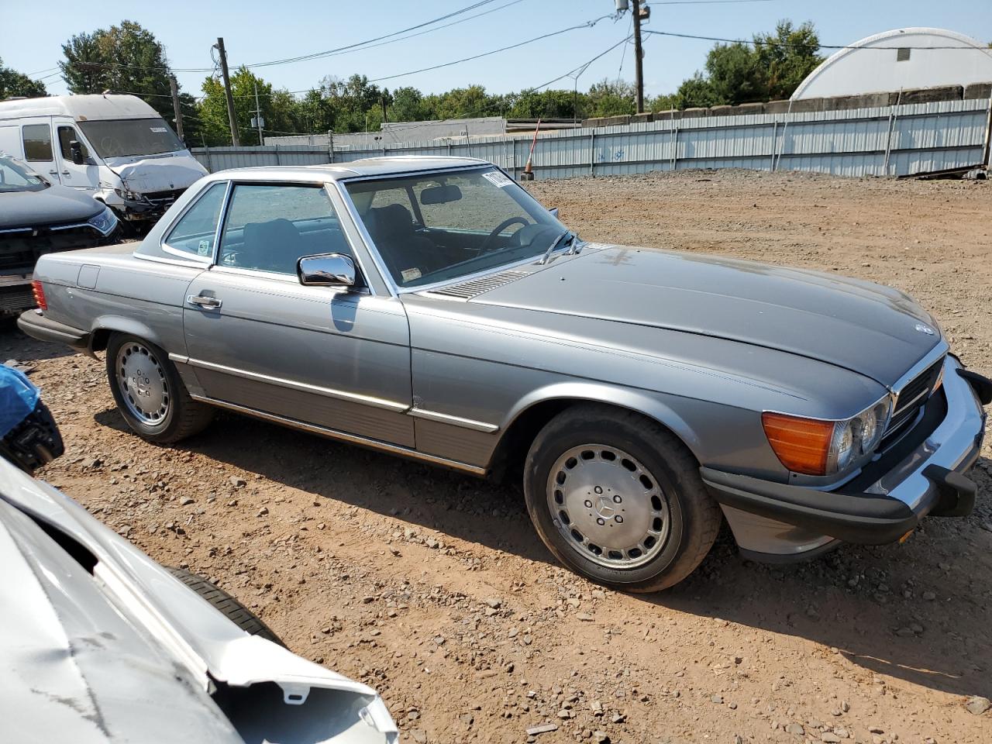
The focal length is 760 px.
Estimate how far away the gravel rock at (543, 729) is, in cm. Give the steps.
Opposite edges: (526, 732), (557, 726)
Real span: about 10.7 cm
Span in pixels = sqrt((557 - 526)^2 + (732 - 726)^2) = 32 px
Depth = focal length * real span / span in pixels = 760 * 10.7 / 32 = 254.1 cm
